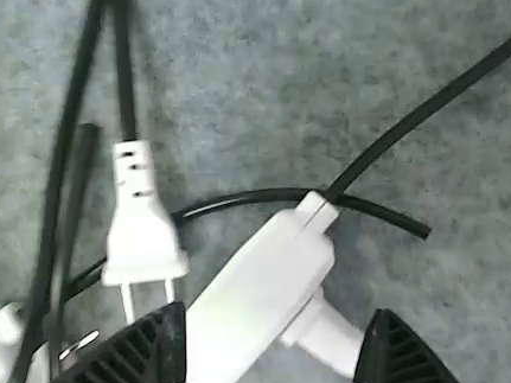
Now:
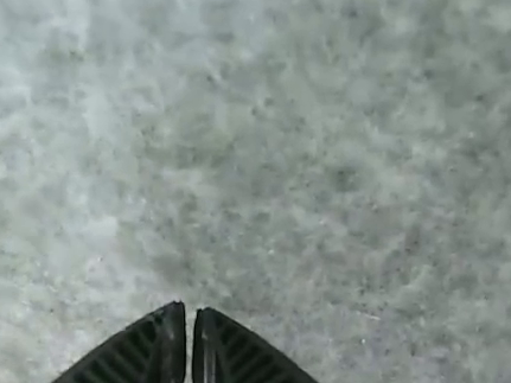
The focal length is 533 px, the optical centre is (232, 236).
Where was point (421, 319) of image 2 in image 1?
out of view
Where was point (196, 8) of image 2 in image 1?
out of view
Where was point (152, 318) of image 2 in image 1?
on the gripper
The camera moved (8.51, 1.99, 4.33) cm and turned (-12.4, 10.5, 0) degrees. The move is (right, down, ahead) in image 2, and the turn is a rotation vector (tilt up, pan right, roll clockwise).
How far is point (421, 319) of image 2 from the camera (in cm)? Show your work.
Same point in image 1: out of view, so can't triangulate
Depth: about 12.7 cm
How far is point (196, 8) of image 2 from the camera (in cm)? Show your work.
Same point in image 1: out of view, so can't triangulate
Depth: about 10.7 cm
